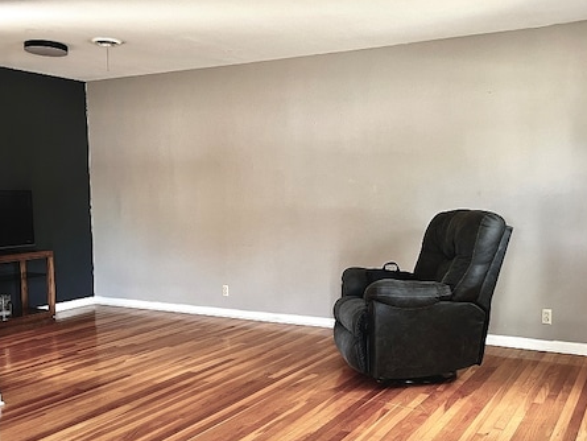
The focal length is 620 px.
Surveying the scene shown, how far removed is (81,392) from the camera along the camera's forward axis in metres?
3.55

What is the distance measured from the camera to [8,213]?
5.55 m

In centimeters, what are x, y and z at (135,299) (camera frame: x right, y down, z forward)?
(-162, 81, 630)

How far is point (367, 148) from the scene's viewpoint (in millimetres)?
4961

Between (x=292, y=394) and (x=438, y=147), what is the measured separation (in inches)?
88.2

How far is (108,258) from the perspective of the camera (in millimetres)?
6455

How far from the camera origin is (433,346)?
354cm

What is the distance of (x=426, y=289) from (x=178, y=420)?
155 cm

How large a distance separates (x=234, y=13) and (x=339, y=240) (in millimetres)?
2026

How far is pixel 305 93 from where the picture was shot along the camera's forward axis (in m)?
5.23

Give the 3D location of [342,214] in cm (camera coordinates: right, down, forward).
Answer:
(41, -5, 511)

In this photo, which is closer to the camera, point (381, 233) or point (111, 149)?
point (381, 233)

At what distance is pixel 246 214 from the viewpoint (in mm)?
5586

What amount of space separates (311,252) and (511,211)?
1.69 m

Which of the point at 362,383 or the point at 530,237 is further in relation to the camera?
the point at 530,237

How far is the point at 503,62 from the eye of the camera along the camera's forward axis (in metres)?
4.41

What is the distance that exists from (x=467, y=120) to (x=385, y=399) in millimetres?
2233

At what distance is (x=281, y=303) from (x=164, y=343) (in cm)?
117

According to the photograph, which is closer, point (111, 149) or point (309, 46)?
point (309, 46)

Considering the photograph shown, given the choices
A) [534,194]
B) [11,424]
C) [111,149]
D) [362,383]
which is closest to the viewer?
[11,424]

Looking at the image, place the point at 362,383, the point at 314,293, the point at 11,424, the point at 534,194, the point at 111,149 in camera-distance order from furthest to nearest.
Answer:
the point at 111,149 → the point at 314,293 → the point at 534,194 → the point at 362,383 → the point at 11,424

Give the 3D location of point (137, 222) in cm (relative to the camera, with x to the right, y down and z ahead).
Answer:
(-157, 2, 625)

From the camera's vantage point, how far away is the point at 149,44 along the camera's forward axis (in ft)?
15.8
